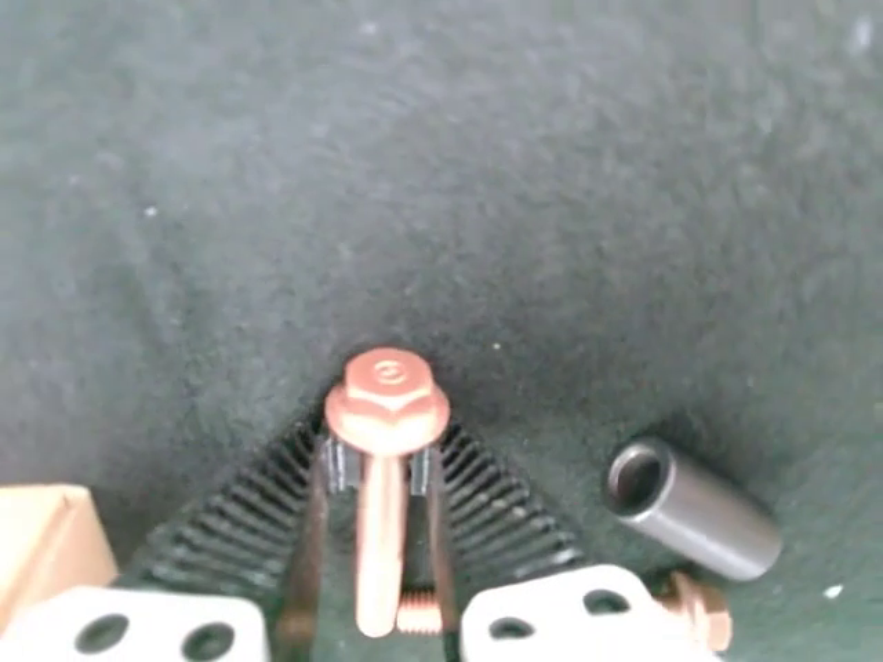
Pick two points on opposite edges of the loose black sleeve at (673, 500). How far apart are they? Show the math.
True span ≈ 4.3 cm
Edge pixels: (611, 461), (773, 563)
Apparent span = √((773 - 611)² + (563 - 461)²) = 191 px
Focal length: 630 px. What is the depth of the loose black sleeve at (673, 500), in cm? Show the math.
Distance = focal length × true span / apparent span = 630 × 4.3 / 191 = 14.2 cm
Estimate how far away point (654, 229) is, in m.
0.126
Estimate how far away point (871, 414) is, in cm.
14.5
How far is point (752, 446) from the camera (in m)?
0.149
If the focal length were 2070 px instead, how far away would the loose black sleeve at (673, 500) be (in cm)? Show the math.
Distance = focal length × true span / apparent span = 2070 × 4.3 / 191 = 46.6 cm
